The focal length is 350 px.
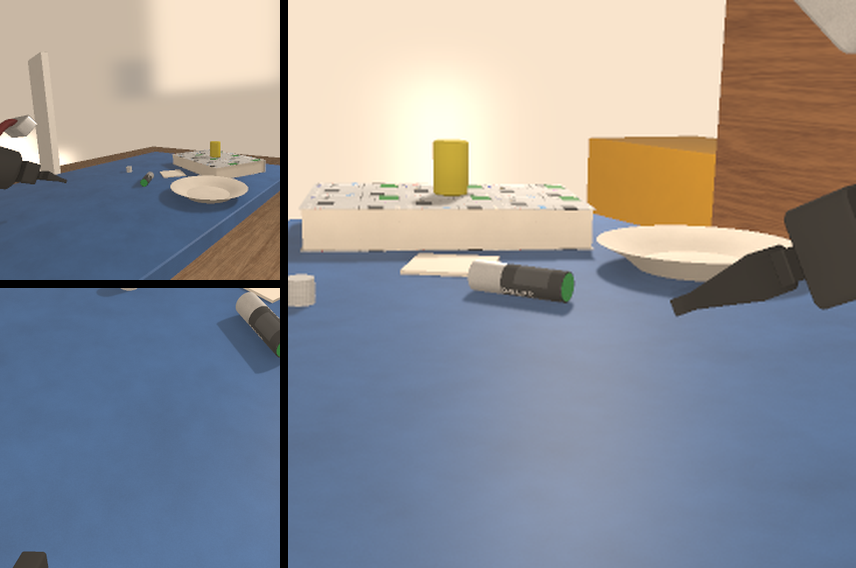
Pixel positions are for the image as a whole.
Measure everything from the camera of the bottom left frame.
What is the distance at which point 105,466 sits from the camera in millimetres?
206

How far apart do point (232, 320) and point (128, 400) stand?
0.458ft

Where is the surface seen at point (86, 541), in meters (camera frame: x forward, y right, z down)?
(0.175, -0.026, 0.056)

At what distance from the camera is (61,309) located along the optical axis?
32.3 cm

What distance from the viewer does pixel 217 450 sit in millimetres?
213

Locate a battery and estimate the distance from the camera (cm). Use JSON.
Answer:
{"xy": [267, 325], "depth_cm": 27.7}

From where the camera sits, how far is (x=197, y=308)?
0.327 metres

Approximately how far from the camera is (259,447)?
214 mm

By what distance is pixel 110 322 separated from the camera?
310mm

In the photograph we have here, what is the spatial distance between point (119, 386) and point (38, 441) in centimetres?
6.9

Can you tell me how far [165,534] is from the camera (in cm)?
17.7

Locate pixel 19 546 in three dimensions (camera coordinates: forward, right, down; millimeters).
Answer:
(175, -57, 57)

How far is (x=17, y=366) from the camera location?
0.269 metres
